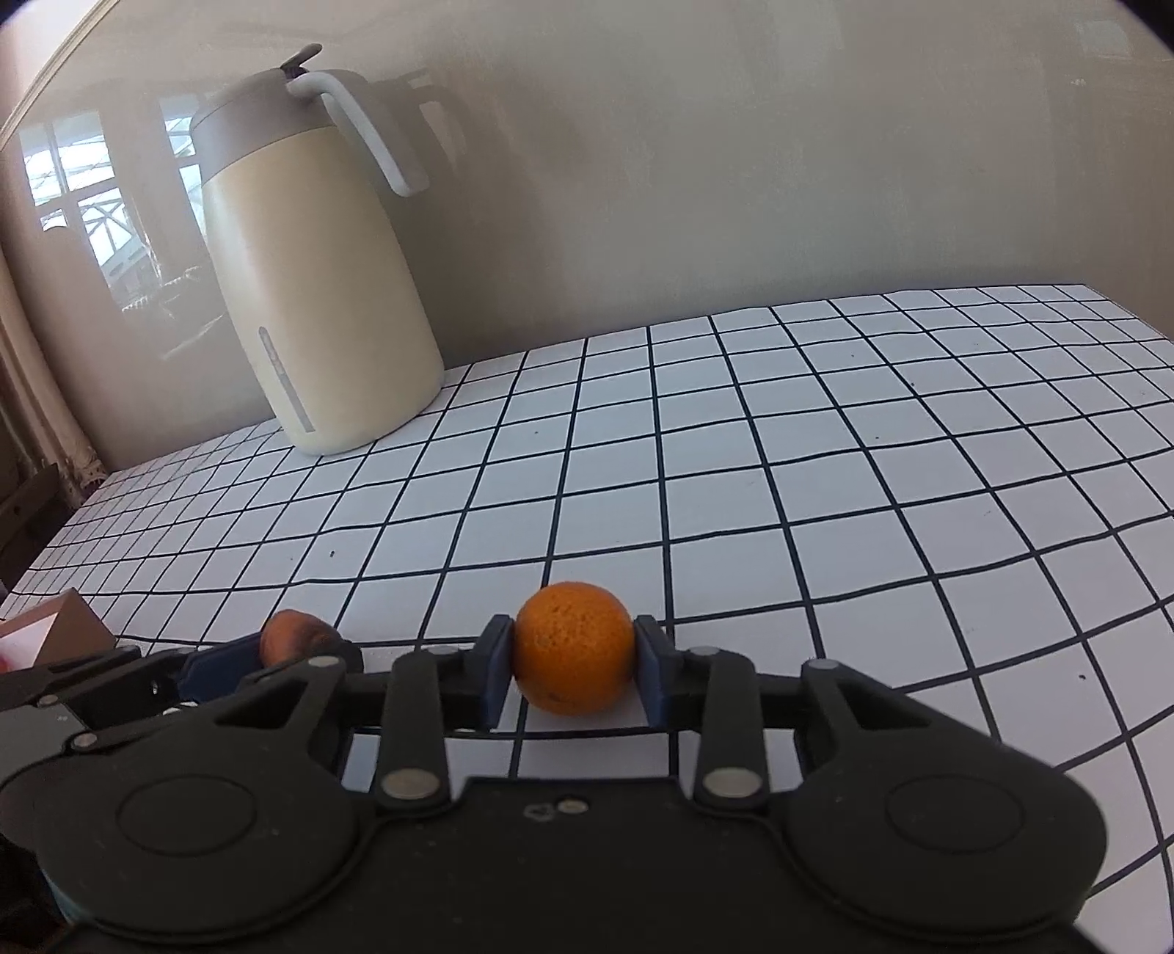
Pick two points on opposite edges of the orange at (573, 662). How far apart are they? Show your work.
Real size ~ 3.3 cm
Opposite edges: (573, 582), (573, 715)
Apparent size = 715 - 582 = 133 px
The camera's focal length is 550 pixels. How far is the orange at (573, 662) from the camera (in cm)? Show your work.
Depth = focal length * real size / apparent size = 550 * 3.3 / 133 = 13.6 cm
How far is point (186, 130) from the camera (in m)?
0.330
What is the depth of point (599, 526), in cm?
22.9
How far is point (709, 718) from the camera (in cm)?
7.3
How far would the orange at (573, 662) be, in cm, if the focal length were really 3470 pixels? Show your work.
Depth = focal length * real size / apparent size = 3470 * 3.3 / 133 = 86.1 cm
